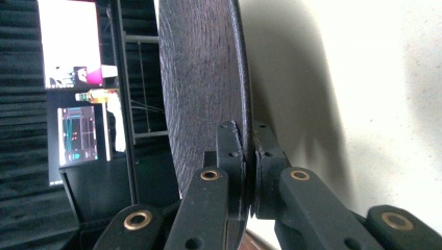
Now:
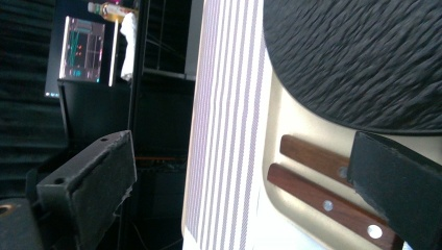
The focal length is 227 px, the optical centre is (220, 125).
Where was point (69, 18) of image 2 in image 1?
[60, 109]
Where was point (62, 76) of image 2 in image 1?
[62, 163]
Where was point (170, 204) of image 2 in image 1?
out of view
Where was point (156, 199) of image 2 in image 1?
out of view
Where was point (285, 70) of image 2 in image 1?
hidden
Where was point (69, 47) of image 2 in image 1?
[65, 134]
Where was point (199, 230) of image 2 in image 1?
out of view
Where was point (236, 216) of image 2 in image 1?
out of view
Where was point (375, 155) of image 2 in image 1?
on the gripper
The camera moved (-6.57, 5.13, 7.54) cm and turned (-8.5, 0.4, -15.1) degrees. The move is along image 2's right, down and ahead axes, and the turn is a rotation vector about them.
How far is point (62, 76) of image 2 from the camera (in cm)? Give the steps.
In image 1: (62, 163)
Lens distortion: small
Without the rotation = (62, 163) rotated by (8.5, -0.4, 15.1) degrees = (60, 87)
Parallax in y = 87 - 76 = 11 px
Pixels from centre = 87 - 125 = -38 px
Depth = (focal length * move down - pixels from centre * move ahead) / parallax = (227 * 5.13 - (-38) * 7.54) / 11 = (1164.51 - (-286.52)) / 11 = 1451.03 / 11 = 131.9 cm
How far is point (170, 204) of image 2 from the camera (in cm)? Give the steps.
In image 1: out of view, so can't triangulate
Depth: about 130.5 cm
